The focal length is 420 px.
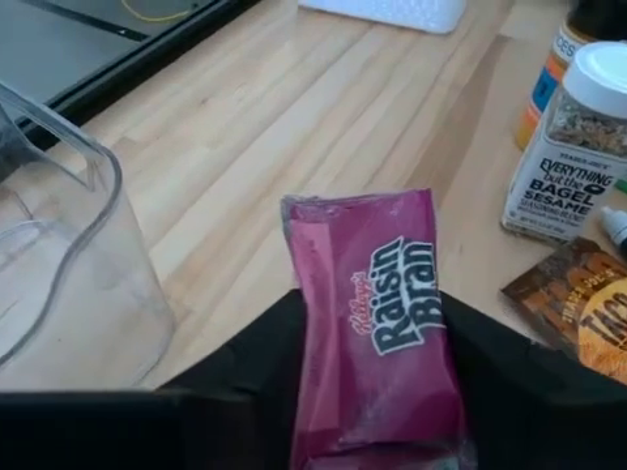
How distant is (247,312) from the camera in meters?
0.234

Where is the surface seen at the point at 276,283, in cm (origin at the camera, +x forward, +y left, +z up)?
(24.4, 2.1, -2.8)

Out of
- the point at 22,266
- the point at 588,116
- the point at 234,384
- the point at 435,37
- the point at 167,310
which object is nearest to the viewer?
the point at 234,384

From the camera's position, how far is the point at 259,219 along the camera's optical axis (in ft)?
0.900

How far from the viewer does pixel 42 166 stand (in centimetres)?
31.0

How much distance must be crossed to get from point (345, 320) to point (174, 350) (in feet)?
0.519

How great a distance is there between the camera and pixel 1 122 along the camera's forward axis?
30.3 centimetres

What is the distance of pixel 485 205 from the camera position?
27.6 cm

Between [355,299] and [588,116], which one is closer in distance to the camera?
[355,299]

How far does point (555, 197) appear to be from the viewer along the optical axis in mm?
227

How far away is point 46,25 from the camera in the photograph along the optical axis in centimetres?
216.3

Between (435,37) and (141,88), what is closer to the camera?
(141,88)

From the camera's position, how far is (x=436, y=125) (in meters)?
0.329

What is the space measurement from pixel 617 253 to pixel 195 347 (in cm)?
25.3

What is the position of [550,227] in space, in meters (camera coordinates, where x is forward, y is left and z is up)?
(0.244, -0.141, 0.004)

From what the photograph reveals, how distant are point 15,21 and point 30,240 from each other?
257.0cm

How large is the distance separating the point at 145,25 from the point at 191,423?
2510 mm

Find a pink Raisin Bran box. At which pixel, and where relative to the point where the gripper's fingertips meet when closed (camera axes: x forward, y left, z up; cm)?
[382, 325], offset (-2.0, 0.0, 0.1)
